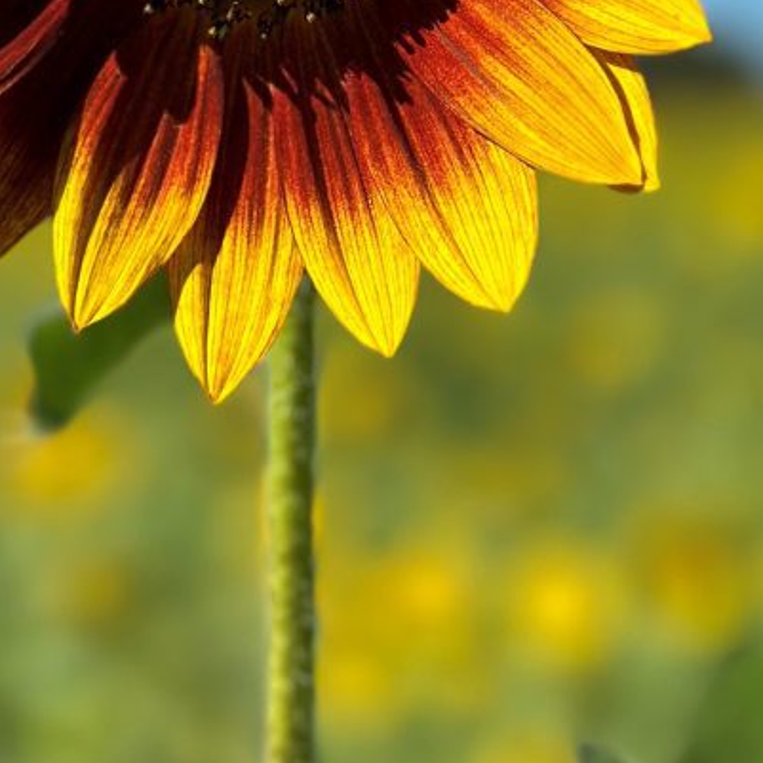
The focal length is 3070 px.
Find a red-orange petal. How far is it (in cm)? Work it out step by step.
Pixel: (234, 248)
Opposite edges: (217, 402), (238, 37)
Span in pixels = sqrt((238 - 217)^2 + (402 - 37)^2) = 366 px
Actual span ≈ 5.1 cm
Distance = focal length * actual span / span in pixels = 3070 * 5.1 / 366 = 42.8 cm
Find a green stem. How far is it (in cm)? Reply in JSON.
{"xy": [290, 653], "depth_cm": 41.0}
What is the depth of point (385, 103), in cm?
43.7
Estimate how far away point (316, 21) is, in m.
0.445
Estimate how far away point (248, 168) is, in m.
0.438
